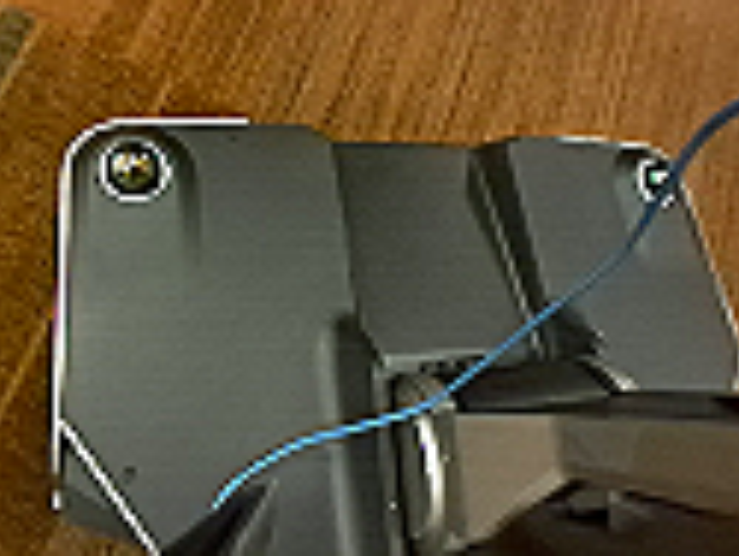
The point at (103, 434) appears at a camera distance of 36.9 centimeters.
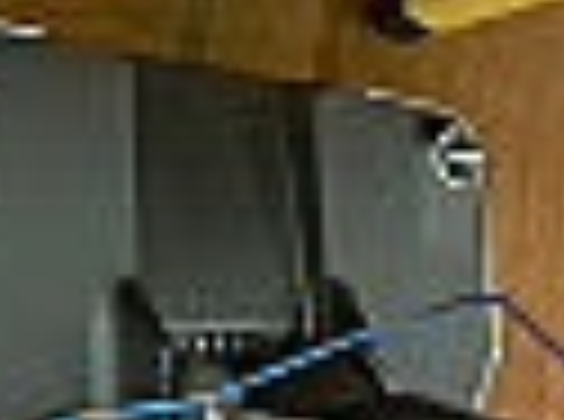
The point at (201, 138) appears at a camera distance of 70.9 centimeters.
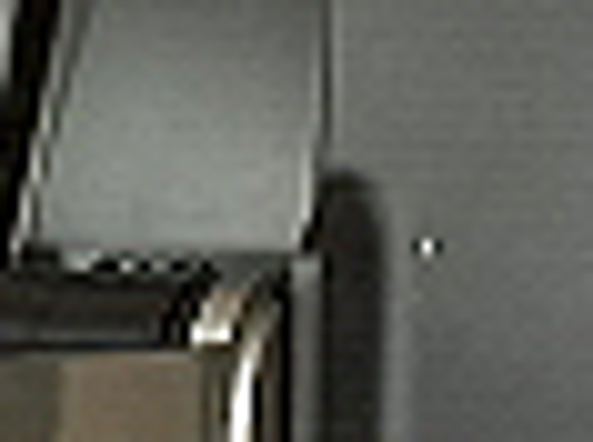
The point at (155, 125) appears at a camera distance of 50.3 centimeters.
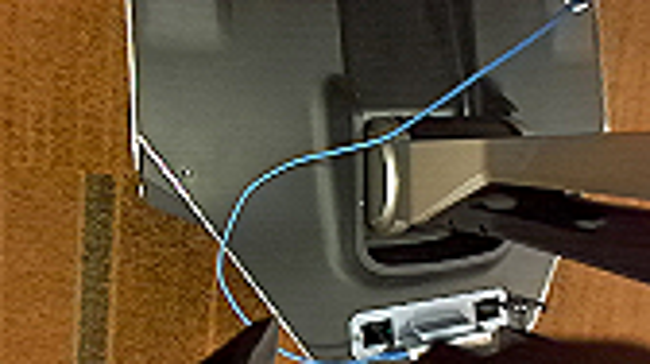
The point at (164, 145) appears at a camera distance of 35.3 centimeters.
